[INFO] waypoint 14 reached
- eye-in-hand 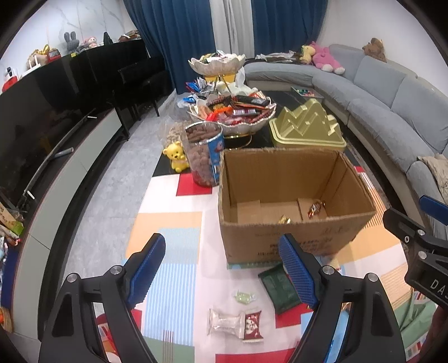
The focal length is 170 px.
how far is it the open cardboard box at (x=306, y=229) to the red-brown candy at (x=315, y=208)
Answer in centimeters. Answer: 17.7 cm
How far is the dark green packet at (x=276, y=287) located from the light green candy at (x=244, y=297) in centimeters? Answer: 6.1 cm
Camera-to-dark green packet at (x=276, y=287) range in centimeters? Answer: 26.4 cm
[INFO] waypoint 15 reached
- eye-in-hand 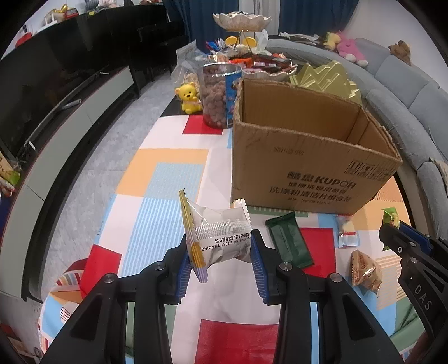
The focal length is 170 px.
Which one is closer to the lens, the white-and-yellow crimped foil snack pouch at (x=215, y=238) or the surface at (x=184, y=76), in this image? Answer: the white-and-yellow crimped foil snack pouch at (x=215, y=238)
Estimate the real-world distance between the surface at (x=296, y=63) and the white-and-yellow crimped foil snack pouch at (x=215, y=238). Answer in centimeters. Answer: 201.7 cm
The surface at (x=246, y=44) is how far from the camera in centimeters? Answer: 65.7 cm
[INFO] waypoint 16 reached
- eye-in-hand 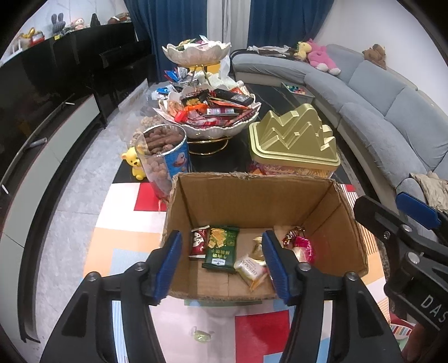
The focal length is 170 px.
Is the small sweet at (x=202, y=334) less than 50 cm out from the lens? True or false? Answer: true
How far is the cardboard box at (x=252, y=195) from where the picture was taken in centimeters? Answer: 24.6 cm
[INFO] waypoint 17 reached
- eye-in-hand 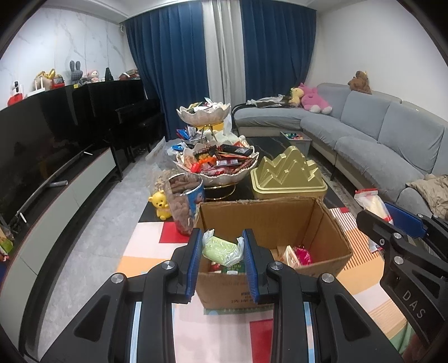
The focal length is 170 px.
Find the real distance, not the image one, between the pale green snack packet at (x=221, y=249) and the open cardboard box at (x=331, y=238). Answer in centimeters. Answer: 23.8 cm
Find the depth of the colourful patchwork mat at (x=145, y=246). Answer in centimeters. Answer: 42.1 cm
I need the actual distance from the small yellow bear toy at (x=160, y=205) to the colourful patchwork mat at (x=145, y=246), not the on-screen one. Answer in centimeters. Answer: 12.7 cm
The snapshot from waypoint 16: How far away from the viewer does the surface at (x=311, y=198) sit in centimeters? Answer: 25.2 cm
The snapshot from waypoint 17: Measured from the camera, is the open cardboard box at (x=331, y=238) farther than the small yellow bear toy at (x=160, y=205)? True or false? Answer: false
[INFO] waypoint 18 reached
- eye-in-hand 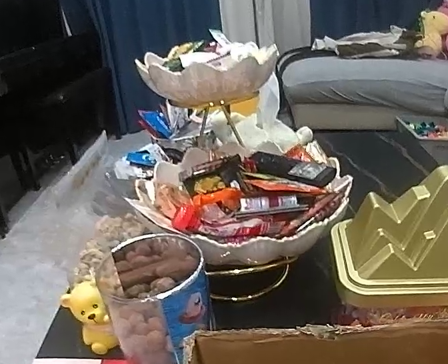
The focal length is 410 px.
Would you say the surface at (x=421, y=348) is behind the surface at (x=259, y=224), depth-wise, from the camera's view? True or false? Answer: false
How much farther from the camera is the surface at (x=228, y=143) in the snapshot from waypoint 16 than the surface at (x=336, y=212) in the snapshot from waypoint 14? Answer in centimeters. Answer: 19.0 cm
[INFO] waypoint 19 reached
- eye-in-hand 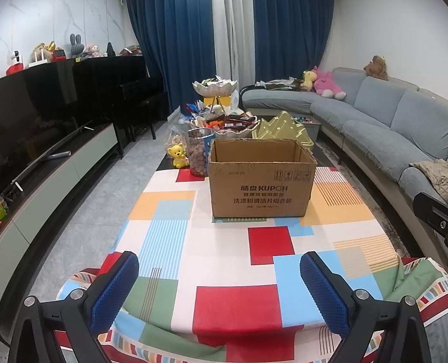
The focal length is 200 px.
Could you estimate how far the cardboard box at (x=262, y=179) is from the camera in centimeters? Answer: 41.7 cm
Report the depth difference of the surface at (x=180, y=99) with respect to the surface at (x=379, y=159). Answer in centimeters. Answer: 178.9 cm
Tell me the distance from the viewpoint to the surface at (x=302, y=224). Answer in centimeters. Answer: 45.6 cm
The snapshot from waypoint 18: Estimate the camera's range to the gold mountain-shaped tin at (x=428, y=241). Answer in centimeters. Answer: 33.9 cm
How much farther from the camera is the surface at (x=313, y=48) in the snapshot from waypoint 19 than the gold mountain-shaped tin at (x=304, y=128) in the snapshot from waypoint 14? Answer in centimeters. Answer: 187.9 cm
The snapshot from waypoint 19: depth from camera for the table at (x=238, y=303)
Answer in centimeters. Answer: 30.2 cm
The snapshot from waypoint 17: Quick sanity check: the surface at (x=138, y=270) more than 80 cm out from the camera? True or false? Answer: false
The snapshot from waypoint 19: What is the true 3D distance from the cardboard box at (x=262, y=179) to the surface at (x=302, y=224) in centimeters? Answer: 16.0 cm
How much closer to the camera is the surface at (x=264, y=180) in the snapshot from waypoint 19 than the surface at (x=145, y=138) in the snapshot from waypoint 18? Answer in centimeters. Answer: 211.6 cm
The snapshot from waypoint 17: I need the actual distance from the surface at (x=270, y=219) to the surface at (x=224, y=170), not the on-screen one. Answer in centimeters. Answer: 24.6 cm
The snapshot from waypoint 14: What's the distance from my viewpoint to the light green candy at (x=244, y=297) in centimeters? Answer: 26.3 cm
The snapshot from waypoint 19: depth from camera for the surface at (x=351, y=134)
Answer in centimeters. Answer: 119.4 cm
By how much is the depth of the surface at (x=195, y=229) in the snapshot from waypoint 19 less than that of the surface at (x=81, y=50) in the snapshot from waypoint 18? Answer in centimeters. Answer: 182.1 cm
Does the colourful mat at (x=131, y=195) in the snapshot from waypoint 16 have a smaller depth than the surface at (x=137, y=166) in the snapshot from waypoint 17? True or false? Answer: true
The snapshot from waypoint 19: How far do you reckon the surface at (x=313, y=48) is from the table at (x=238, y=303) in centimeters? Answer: 323.4 cm
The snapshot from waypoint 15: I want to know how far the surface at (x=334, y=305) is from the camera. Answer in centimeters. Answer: 4.6 cm
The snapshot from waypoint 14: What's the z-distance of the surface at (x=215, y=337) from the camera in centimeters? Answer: 22.0 cm
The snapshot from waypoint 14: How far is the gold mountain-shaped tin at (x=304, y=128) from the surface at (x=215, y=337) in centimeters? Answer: 48.6 cm
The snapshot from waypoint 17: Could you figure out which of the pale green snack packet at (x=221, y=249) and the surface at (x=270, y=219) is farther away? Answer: the surface at (x=270, y=219)
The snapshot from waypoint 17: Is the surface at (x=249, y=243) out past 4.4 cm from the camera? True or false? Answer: true
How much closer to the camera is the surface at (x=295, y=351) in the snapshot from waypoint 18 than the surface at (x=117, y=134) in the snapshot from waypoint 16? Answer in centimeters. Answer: 100.7 cm
